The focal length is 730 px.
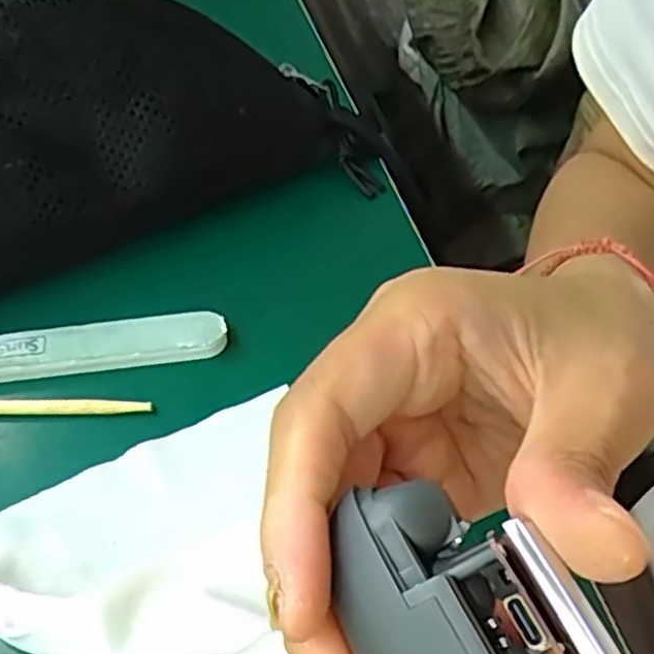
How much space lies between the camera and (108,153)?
30.7 centimetres

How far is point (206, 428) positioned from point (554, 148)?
3.654ft

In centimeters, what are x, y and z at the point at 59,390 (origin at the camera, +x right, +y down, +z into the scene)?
(-10.4, 2.5, 27.3)

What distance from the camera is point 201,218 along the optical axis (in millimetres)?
339

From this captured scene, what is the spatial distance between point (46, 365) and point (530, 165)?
110.7 centimetres

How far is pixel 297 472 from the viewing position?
131 millimetres

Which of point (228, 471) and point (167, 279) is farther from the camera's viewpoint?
point (167, 279)

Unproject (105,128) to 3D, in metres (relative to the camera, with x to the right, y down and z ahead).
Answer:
(-0.090, -0.077, 0.304)

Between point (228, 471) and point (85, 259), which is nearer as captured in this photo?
point (228, 471)

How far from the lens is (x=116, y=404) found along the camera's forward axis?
261 millimetres

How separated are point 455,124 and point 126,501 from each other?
3.701 feet

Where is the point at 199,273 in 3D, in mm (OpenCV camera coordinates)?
(-59, -22, 338)

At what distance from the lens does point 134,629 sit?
19.9 cm

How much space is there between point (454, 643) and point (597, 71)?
28.3 centimetres

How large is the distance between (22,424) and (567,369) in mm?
193

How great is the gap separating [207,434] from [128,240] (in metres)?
0.11

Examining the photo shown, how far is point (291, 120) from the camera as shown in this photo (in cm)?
35.1

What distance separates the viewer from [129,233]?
1.055ft

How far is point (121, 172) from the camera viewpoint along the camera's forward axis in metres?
0.31

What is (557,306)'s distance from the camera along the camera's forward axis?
175 millimetres
